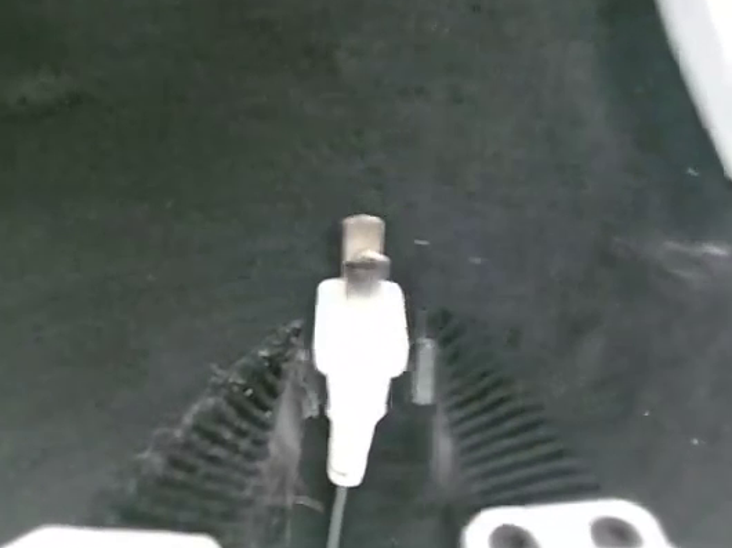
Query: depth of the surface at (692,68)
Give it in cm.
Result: About 10.3 cm.
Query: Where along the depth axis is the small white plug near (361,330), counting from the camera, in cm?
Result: About 10.9 cm.
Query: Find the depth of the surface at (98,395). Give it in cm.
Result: About 11.7 cm.
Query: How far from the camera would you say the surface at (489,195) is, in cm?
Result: About 11.1 cm.
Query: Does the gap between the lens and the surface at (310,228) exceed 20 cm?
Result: No.
